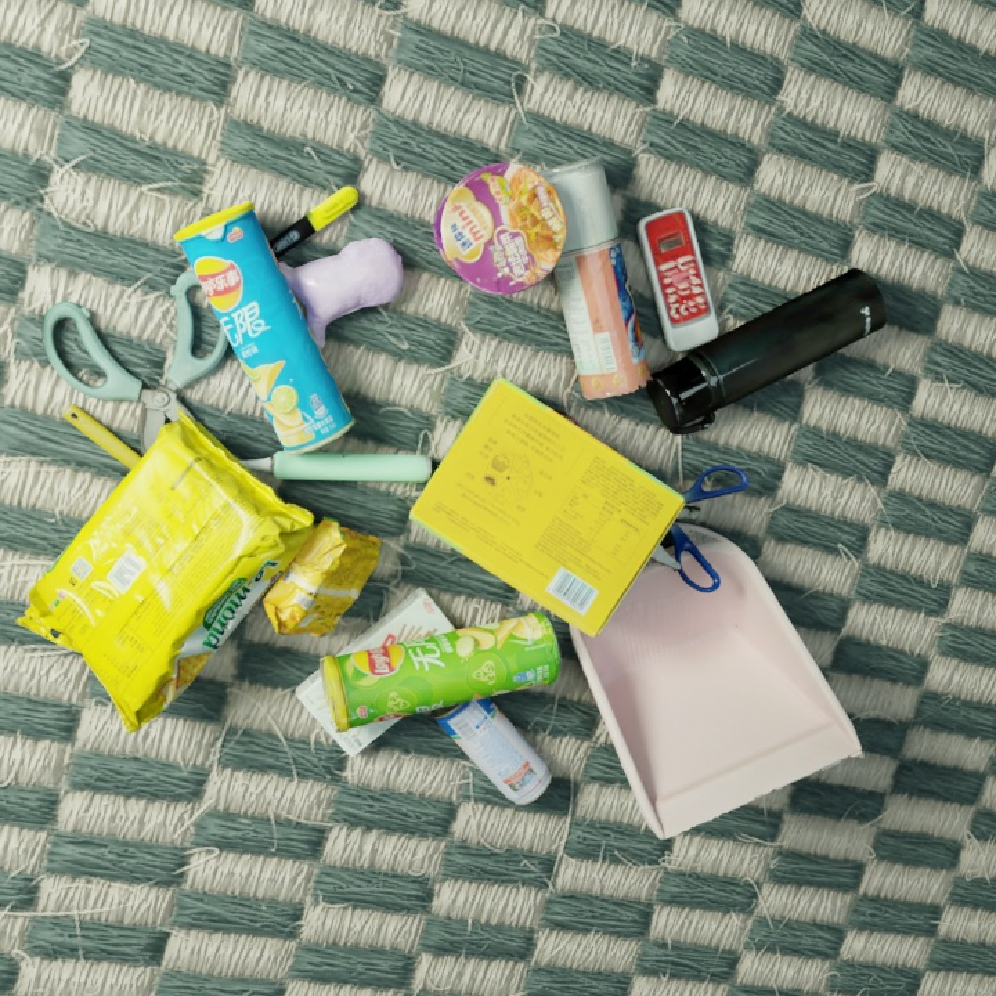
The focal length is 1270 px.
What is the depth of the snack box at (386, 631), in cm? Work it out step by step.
Edges: (321, 727), (450, 620)
Actual size across the line of sight ≈ 16.2 cm
Apparent size = √((450 − 321)² + (727 − 620)²) = 168 px
Depth = focal length × actual size ÷ apparent size = 1270 × 16.2 ÷ 168 = 122.5 cm
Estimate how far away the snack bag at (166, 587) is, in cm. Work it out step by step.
Edges: (203, 426), (33, 633)
Actual size across the line of sight ≈ 22.7 cm
Apparent size = √((203 − 33)² + (633 − 426)²) = 268 px
Depth = focal length × actual size ÷ apparent size = 1270 × 22.7 ÷ 268 = 107.6 cm
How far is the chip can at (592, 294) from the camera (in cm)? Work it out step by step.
Edges: (567, 165), (618, 396)
Actual size across the line of sight ≈ 22.1 cm
Apparent size = √((618 − 567)² + (396 − 165)²) = 237 px
Depth = focal length × actual size ÷ apparent size = 1270 × 22.1 ÷ 237 = 118.4 cm
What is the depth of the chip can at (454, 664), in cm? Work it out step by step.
Edges: (327, 695), (558, 646)
Actual size across the line of sight ≈ 22.1 cm
Apparent size = √((558 − 327)² + (695 − 646)²) = 236 px
Depth = focal length × actual size ÷ apparent size = 1270 × 22.1 ÷ 236 = 118.9 cm
